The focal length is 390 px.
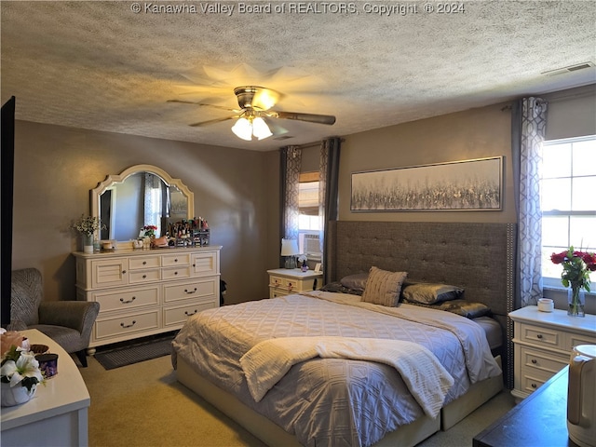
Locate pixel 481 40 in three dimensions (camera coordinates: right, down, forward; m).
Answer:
(1.04, -1.03, 2.22)

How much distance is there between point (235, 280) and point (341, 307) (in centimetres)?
267

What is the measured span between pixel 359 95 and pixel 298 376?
7.39 ft

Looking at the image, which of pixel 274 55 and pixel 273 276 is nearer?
pixel 274 55

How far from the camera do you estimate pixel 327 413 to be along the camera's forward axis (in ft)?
6.75

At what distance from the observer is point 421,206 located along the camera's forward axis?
13.5 feet

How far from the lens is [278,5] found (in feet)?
6.02

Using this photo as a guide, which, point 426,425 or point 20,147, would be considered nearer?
point 426,425

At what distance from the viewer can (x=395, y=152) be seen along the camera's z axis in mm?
4414

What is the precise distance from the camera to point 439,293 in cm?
348

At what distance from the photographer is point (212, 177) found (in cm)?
564

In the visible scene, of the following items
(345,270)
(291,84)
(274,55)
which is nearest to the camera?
(274,55)

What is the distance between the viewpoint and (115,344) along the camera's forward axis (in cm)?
451

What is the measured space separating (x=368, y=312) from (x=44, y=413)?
2.46 meters

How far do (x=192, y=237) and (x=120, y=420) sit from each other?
8.59ft

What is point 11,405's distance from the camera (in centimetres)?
156

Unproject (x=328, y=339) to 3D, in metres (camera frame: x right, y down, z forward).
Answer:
(0.20, 0.77, 2.62)

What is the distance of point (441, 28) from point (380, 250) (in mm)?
2655

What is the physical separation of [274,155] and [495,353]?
407 centimetres

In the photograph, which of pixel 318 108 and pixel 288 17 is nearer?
pixel 288 17

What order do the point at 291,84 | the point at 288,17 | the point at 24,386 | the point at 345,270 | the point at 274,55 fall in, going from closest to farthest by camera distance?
the point at 24,386 → the point at 288,17 → the point at 274,55 → the point at 291,84 → the point at 345,270

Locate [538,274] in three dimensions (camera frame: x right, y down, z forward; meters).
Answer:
(1.99, 0.42, 3.25)

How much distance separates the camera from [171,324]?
480 cm
